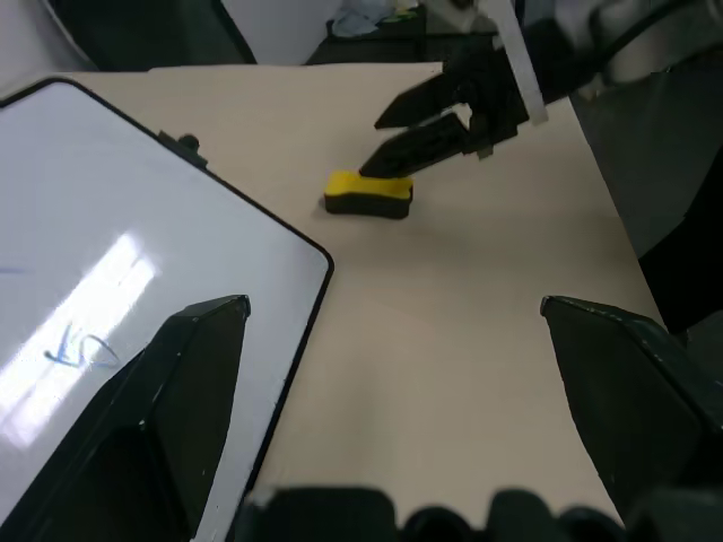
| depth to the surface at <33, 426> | 16.4 cm |
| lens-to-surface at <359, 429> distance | 22.8 cm |
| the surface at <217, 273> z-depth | 24.6 cm |
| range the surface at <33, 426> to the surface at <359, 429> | 13.9 cm |
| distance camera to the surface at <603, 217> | 33.0 cm |
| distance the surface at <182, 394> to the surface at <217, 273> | 18.8 cm |
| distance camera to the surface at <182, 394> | 6.6 cm |
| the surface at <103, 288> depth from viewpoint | 20.5 cm |
